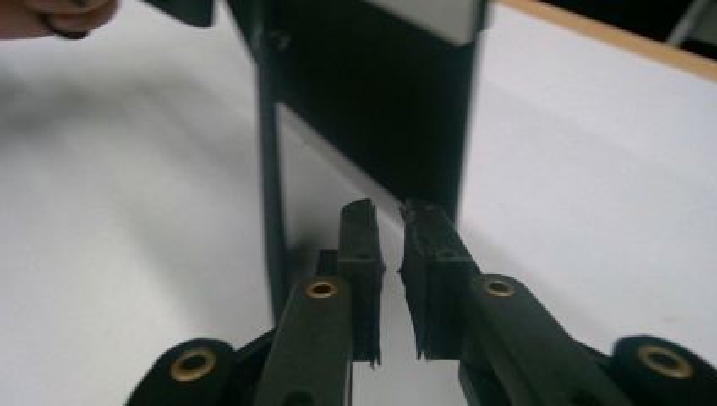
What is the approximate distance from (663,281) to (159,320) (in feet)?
0.803

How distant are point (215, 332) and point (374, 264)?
122mm

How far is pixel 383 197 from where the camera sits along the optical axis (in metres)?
0.216

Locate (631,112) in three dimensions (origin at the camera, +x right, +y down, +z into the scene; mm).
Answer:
(206, -69, 273)

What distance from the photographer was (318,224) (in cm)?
20.2

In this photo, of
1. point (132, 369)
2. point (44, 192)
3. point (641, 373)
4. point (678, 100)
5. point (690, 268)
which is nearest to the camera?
point (641, 373)

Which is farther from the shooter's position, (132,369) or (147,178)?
(147,178)

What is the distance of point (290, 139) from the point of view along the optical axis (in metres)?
0.246

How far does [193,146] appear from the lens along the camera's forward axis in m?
0.240

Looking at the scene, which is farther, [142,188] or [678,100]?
[678,100]

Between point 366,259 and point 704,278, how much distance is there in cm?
21.1

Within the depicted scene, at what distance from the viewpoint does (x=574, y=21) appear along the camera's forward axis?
0.401m

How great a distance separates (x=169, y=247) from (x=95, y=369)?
0.061 meters

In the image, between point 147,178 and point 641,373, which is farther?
point 147,178

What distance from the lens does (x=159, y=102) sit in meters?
0.270

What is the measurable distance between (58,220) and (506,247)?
243 mm

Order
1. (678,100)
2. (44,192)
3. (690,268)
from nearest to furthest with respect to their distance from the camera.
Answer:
(690,268)
(44,192)
(678,100)

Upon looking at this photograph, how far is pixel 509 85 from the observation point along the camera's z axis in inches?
11.52

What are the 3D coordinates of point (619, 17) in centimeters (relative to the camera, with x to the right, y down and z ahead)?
(97.2, -68.9, 134.6)

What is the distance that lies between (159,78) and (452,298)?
0.988 ft

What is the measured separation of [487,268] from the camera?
186 mm

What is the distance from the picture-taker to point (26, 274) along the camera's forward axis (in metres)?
0.178

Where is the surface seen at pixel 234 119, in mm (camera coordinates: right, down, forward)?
(-86, -60, 258)
